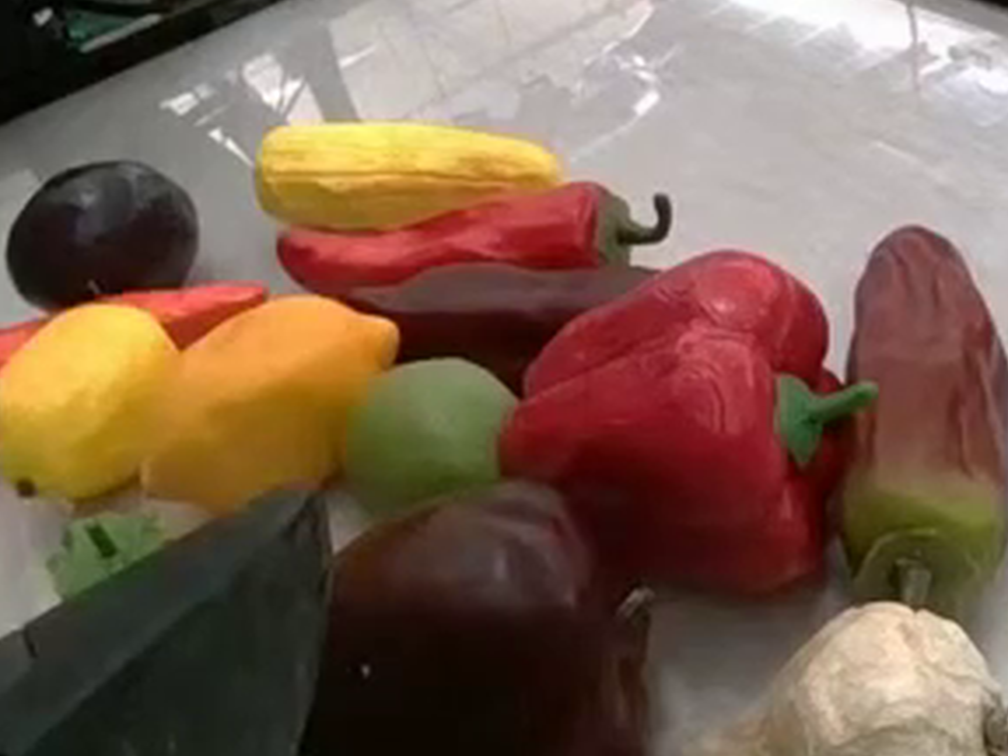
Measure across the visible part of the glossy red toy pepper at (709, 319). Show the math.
Actual size ≈ 5.8 cm
Edges: (567, 323), (825, 316)
Size in pixels = √((825 - 567)² + (323 - 316)²) = 258 px
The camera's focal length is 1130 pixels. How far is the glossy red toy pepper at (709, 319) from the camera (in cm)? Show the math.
Depth = focal length · actual size / size in pixels = 1130 · 5.8 / 258 = 25.4 cm
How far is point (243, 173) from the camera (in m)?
0.505
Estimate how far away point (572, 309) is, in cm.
31.1
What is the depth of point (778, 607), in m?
0.252
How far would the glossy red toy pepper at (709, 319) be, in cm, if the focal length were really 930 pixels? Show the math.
Depth = focal length · actual size / size in pixels = 930 · 5.8 / 258 = 20.9 cm
